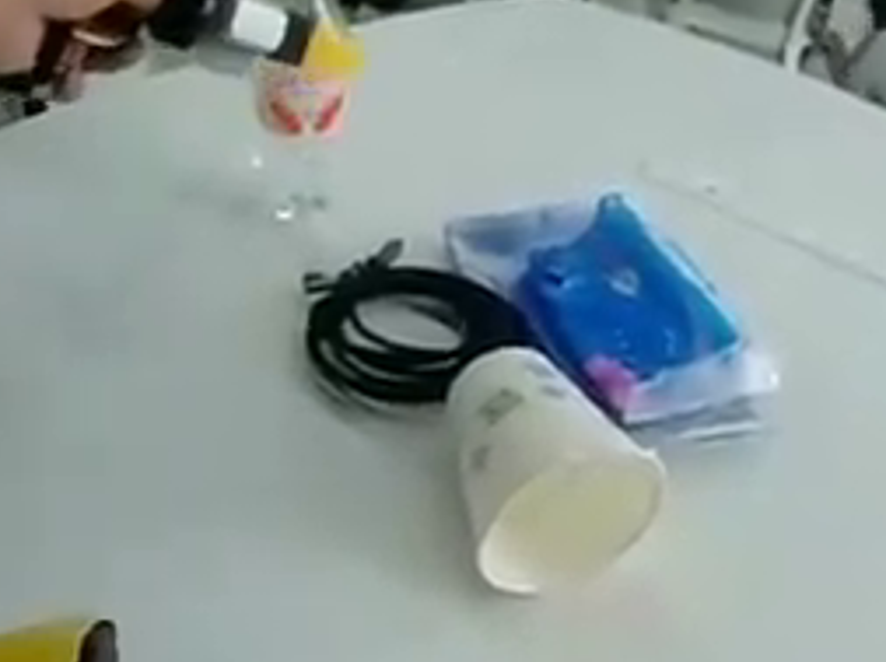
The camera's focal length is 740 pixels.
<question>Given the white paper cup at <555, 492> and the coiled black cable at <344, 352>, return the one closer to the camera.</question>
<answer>white paper cup</answer>
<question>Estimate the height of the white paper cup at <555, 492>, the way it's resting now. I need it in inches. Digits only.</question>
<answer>2.6</answer>
